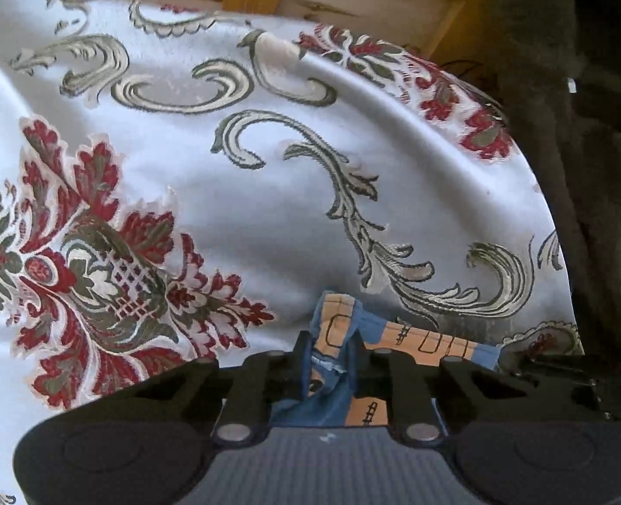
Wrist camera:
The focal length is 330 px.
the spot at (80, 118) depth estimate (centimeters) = 11.9
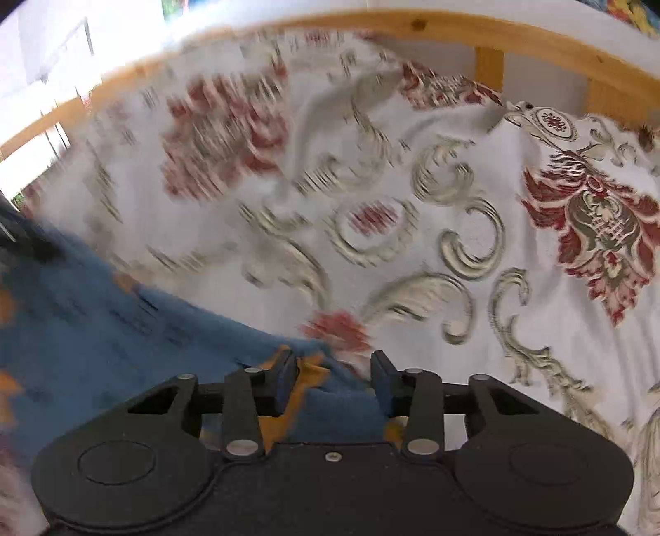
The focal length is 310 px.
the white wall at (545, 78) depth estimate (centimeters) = 30.2
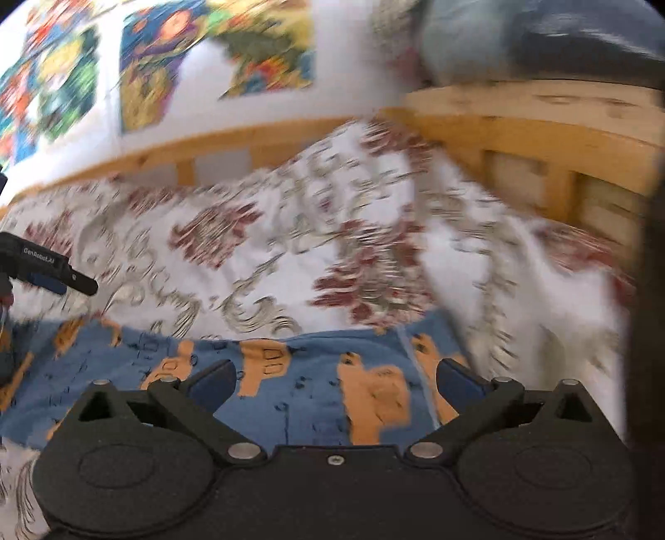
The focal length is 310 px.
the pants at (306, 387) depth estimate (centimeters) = 20.8
